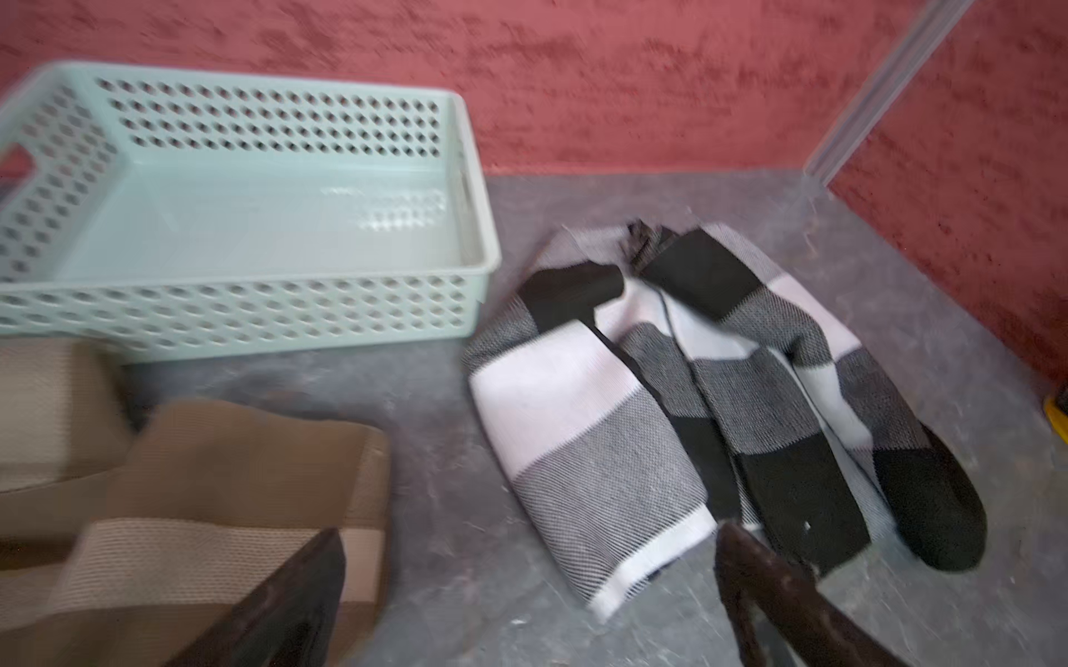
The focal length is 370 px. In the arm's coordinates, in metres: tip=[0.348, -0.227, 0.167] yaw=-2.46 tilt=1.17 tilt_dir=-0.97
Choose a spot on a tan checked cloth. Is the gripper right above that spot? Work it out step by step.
Tan checked cloth: at (231, 482)
Where the gripper would land: (482, 608)
Offset right in the image ≈ -0.135 m
Offset up in the image ≈ 0.045 m
Image right, in the arm's axes = (cos(yaw), sin(yaw)) = (cos(-2.46), sin(-2.46)) = (-0.777, -0.630)
Image up, in the arm's axes = (-sin(yaw), cos(yaw)) = (0.630, -0.777)
Move = offset right × image right + offset up × image up = -0.135 × (-0.777, -0.630) + 0.045 × (0.630, -0.777) = (0.133, 0.050) m
Goal = tip + move = (0.348, -0.227) + (0.133, 0.050) = (0.481, -0.177) m
Distance to move = √(0.133² + 0.050²) = 0.142 m
Lined up (within 0.02 m)? 0.142 ≥ 0.02, so no
